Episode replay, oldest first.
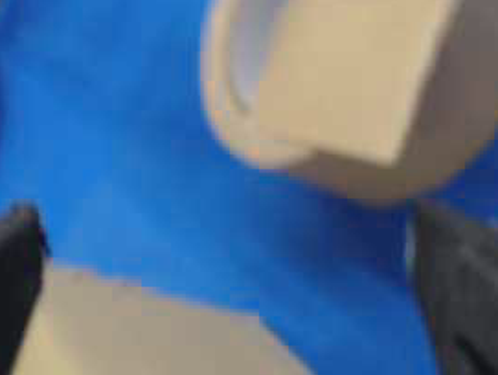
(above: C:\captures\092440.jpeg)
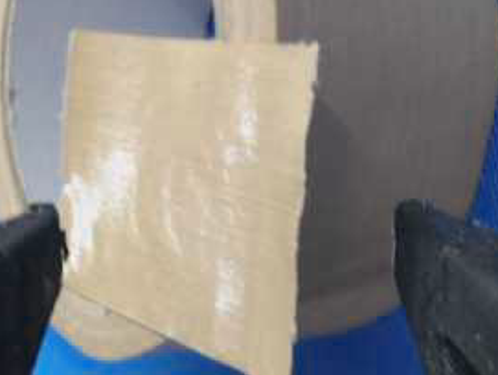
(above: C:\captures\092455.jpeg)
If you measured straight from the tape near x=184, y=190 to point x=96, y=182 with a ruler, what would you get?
Approximately 1.1 in.
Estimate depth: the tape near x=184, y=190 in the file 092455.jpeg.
It's 6.8 in away.
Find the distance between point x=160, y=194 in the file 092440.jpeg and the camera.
Roughly 18.4 in from the viewpoint.
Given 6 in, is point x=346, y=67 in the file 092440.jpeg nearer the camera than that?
Nope
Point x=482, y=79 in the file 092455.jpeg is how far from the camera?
Its depth is about 7.4 in.
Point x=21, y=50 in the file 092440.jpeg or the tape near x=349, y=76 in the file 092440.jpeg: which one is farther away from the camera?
I think point x=21, y=50 in the file 092440.jpeg.
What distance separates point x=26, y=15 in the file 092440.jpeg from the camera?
I'd estimate 24.2 in.
